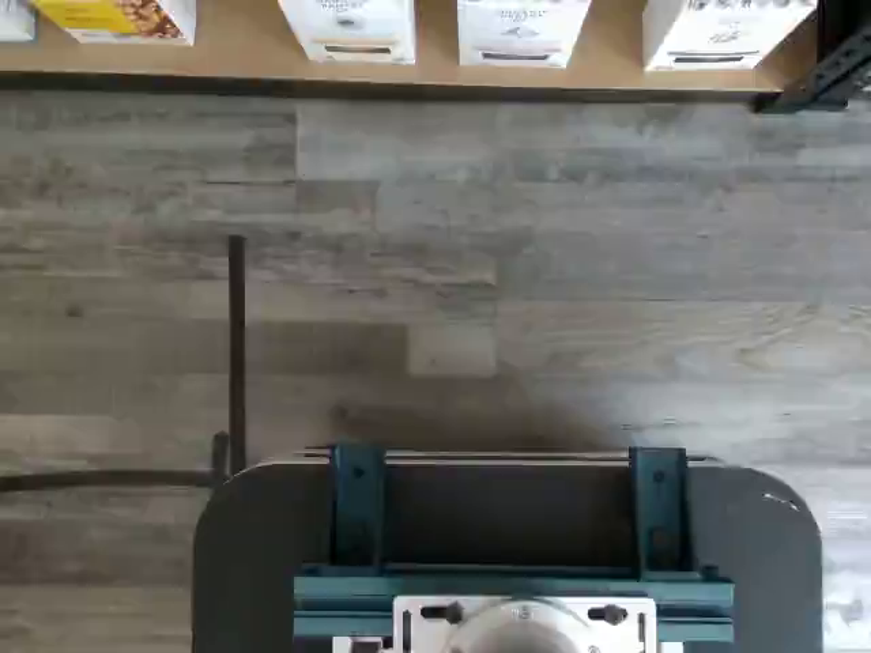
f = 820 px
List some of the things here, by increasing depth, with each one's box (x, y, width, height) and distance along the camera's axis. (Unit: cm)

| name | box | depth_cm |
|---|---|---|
| white box | [642, 0, 175, 71] | 81.0 |
| white box | [457, 0, 134, 68] | 82.3 |

